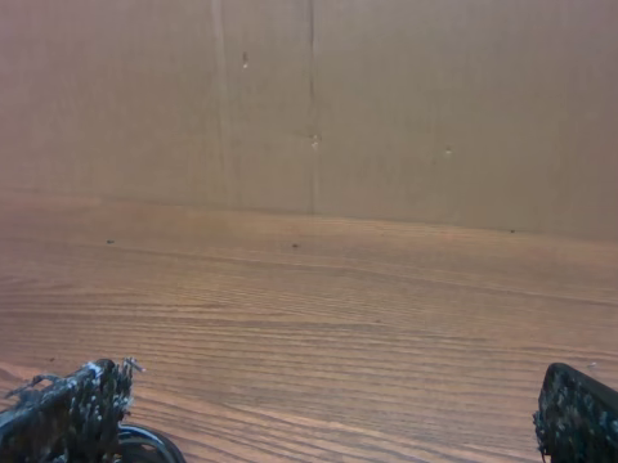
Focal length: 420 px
Pixel (170, 122) vs pixel (241, 398): is the first one farther from the camera?
=> yes
Pixel (238, 81) vs pixel (187, 196): is the first one farther from the camera?
=> no
Pixel (580, 346) vs pixel (495, 432): is the first one farther from the camera?
=> yes
Give me the range from the camera to pixel (90, 283). Round it.
=> approximately 50 cm
